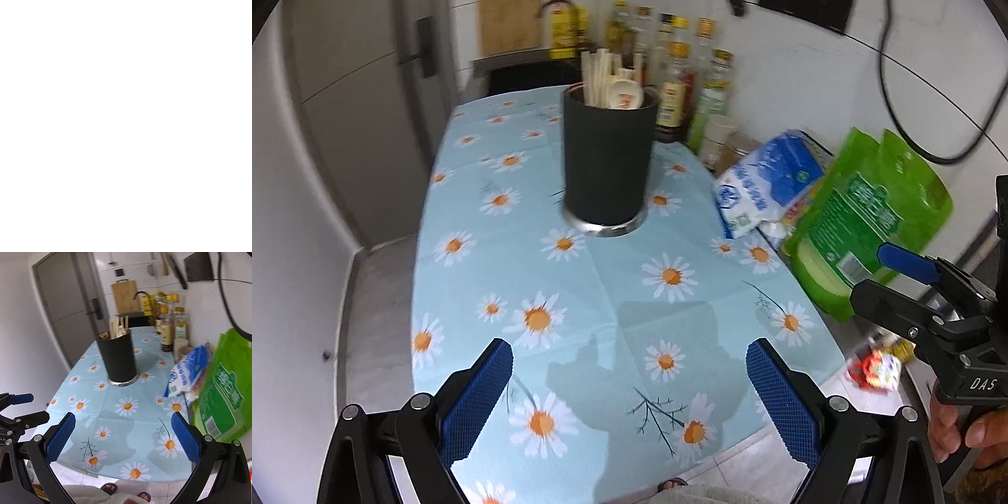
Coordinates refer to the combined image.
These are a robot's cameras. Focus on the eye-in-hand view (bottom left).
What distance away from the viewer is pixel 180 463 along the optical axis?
7.10 inches

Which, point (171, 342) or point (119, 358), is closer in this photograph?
point (119, 358)

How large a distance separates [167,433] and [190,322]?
38.2 centimetres

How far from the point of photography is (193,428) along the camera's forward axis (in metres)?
0.079

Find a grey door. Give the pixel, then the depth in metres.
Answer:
(69, 300), 1.151 metres

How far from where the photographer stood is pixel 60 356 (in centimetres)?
172.2

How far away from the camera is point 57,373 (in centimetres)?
168.3

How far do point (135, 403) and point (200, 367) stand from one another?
0.197 m

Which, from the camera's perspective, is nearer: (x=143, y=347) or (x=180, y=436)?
(x=180, y=436)

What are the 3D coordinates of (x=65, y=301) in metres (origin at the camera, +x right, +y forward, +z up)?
(-0.776, 1.159, 0.995)

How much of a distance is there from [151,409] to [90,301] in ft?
4.603

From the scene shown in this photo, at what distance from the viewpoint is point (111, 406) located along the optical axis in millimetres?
335

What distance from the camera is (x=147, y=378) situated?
0.401 m

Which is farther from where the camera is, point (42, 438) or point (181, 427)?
point (181, 427)

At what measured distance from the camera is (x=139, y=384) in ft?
1.262

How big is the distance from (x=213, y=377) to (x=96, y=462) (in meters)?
0.303

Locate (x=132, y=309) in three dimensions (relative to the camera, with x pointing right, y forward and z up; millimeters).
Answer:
(72, 1152, 755)

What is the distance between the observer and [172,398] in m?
0.316
